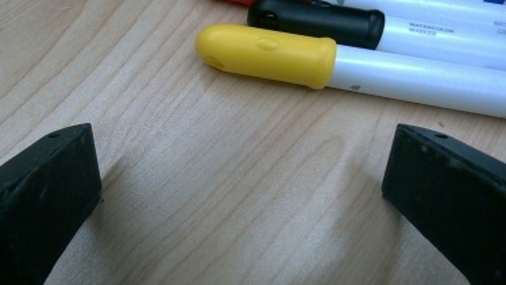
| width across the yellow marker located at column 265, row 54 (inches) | 0.6 |
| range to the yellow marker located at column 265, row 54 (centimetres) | 9.7 |
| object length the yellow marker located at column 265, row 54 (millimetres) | 46 |
